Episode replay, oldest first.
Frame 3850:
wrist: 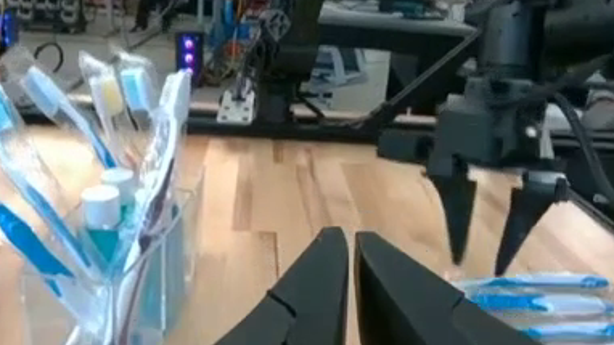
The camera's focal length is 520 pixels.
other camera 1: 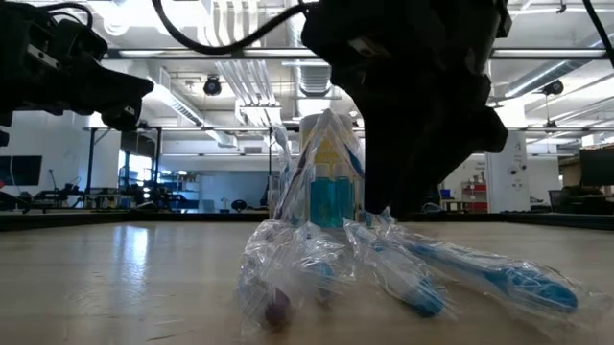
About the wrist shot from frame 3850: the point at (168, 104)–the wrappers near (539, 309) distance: 34 centimeters
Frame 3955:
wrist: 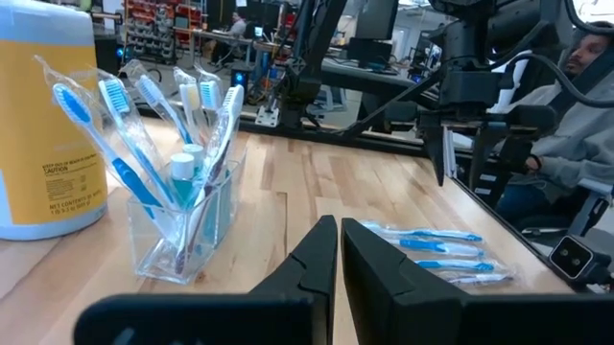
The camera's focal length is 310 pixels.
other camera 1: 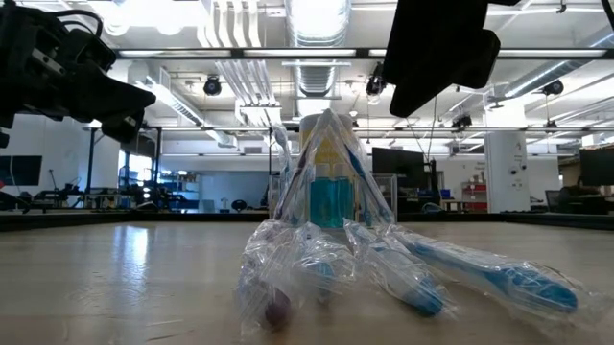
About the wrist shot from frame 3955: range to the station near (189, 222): 29 centimeters
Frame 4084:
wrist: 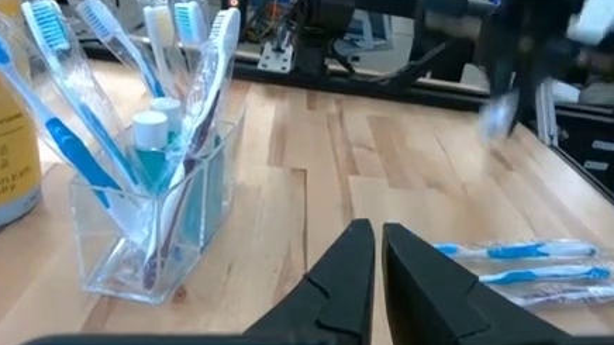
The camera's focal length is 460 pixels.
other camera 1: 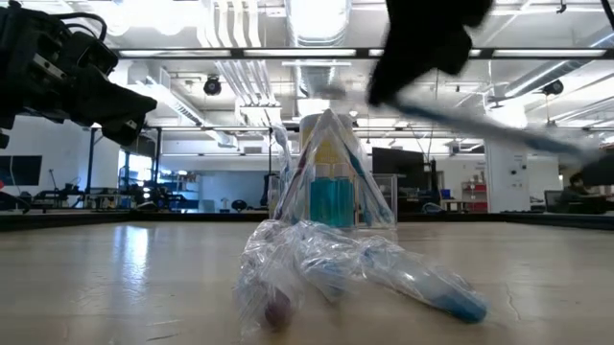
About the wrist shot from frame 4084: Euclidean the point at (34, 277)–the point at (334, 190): 28 centimeters
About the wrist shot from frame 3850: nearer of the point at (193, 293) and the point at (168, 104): the point at (168, 104)
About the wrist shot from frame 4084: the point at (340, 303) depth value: 7 centimeters
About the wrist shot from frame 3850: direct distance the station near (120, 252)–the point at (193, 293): 12 centimeters
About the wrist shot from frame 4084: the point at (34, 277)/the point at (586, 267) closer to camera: the point at (34, 277)
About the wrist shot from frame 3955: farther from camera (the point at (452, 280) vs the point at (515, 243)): the point at (515, 243)
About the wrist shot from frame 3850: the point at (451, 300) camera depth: 7 centimeters
